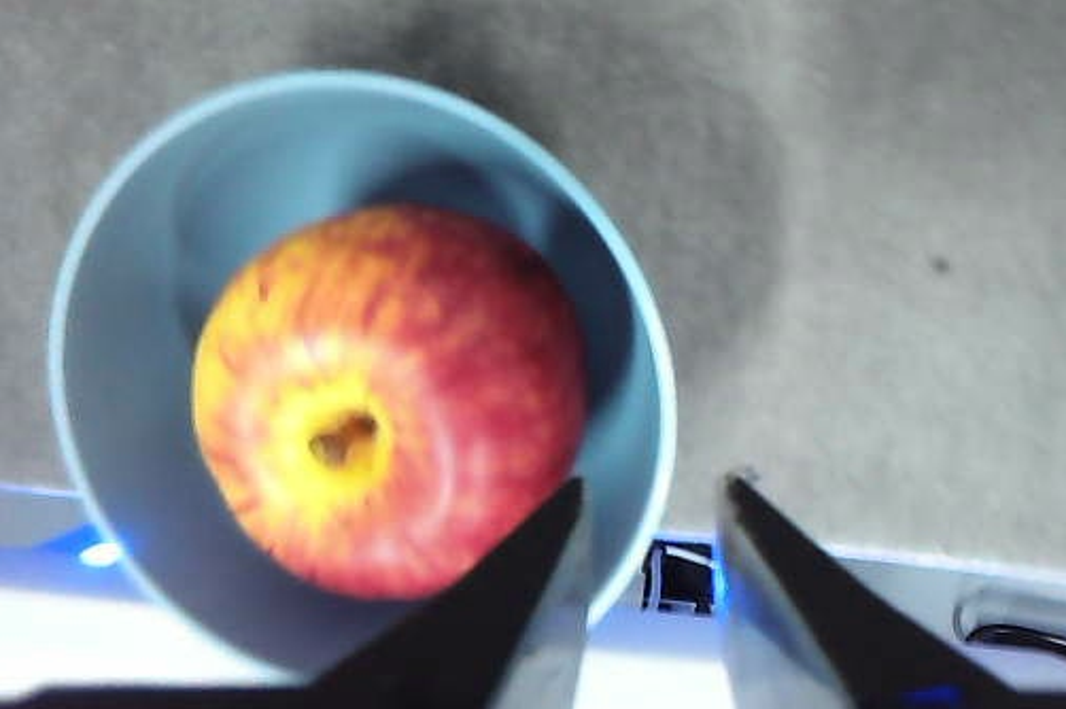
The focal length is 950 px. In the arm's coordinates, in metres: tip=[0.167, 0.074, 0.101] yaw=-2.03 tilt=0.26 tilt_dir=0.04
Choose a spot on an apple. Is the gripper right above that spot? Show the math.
Apple: at (391, 376)
Going straight down, the gripper lands at: (687, 423)
Error right in the image ≈ -0.050 m
Error up in the image ≈ 0.010 m
Image right, in the arm's axes = (cos(yaw), sin(yaw)) = (cos(-2.03), sin(-2.03)) = (-0.443, -0.896)
Image up, in the arm's axes = (-sin(yaw), cos(yaw)) = (0.896, -0.443)
Move = error right × image right + error up × image up = -0.050 × (-0.443, -0.896) + 0.010 × (0.896, -0.443) = (0.031, 0.040) m
Target = tip + move = (0.167, 0.074) + (0.031, 0.040) = (0.198, 0.114) m
Length of the move = √(0.031² + 0.040²) = 0.051 m
Lined up (within 0.02 m)? 0.051 ≥ 0.02, so no
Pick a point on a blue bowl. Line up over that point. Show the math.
Blue bowl: at (277, 153)
Going straight down, the gripper lands at: (687, 423)
Error right in the image ≈ -0.088 m
Error up in the image ≈ 0.048 m
Image right, in the arm's axes = (cos(yaw), sin(yaw)) = (cos(-2.03), sin(-2.03)) = (-0.443, -0.896)
Image up, in the arm's axes = (-sin(yaw), cos(yaw)) = (0.896, -0.443)
Move = error right × image right + error up × image up = -0.088 × (-0.443, -0.896) + 0.048 × (0.896, -0.443) = (0.082, 0.058) m
Target = tip + move = (0.167, 0.074) + (0.082, 0.058) = (0.249, 0.132) m
Length of the move = √(0.082² + 0.058²) = 0.100 m
Lined up already (within 0.02 m)? 0.100 ≥ 0.02, so no
